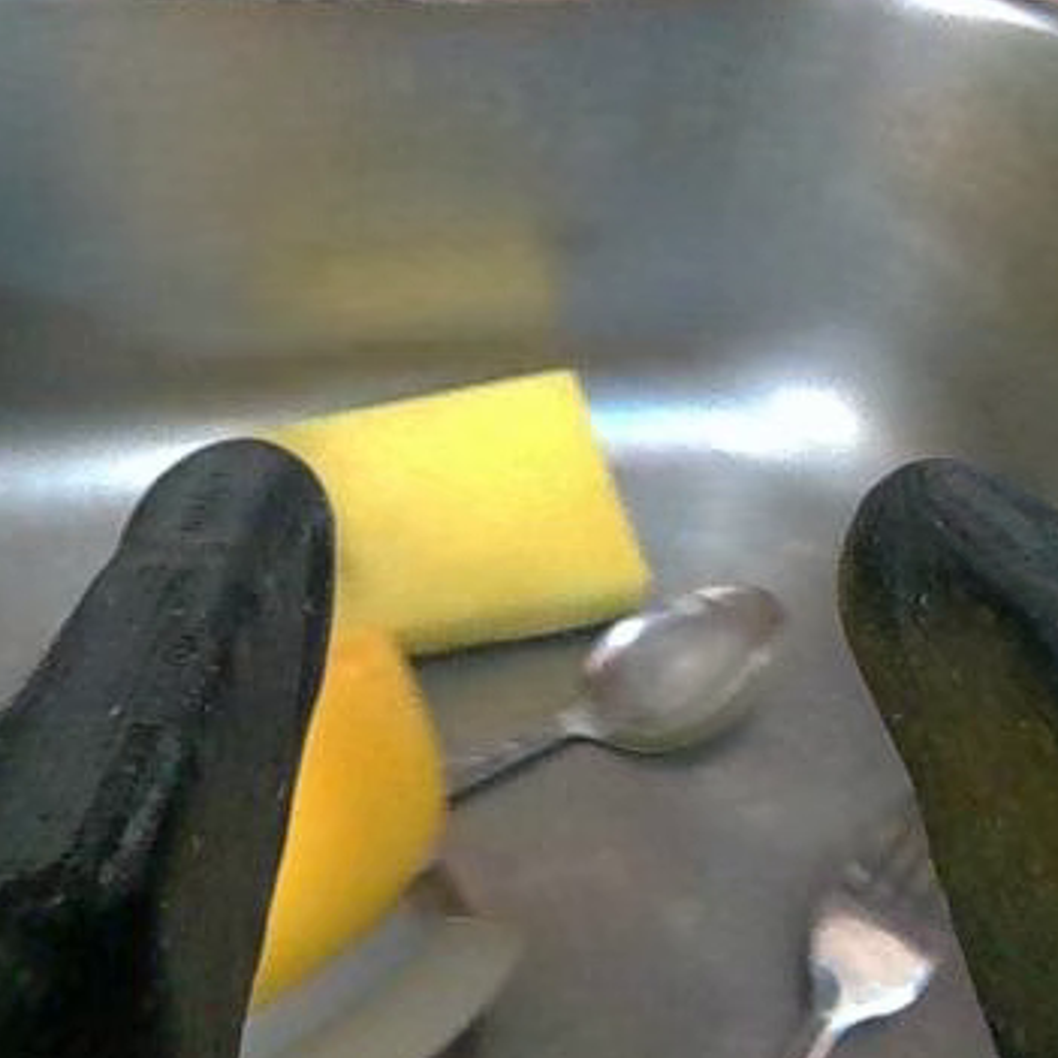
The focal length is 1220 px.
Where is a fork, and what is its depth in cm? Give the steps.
Pixel: (878, 923)
Endpoints: (810, 971), (910, 1005)
Apparent size = sqrt((910 - 810)^2 + (1005 - 971)^2) = 106 px
Physical size ≈ 2.1 cm
Distance = focal length * physical size / apparent size = 1220 * 2.1 / 106 = 24.2 cm
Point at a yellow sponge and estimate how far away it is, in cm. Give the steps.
Pixel: (483, 529)
Endpoints: (438, 396), (487, 641)
Apparent size = sqrt((487 - 438)^2 + (641 - 396)^2) = 250 px
Physical size ≈ 6.4 cm
Distance = focal length * physical size / apparent size = 1220 * 6.4 / 250 = 31.2 cm
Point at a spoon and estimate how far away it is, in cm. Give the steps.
Pixel: (670, 673)
Endpoints: (592, 648), (636, 750)
Apparent size = sqrt((636 - 592)^2 + (750 - 648)^2) = 111 px
Physical size ≈ 2.7 cm
Distance = focal length * physical size / apparent size = 1220 * 2.7 / 111 = 29.7 cm
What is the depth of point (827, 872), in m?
0.273
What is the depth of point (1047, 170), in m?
0.262
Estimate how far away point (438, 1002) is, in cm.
19.8
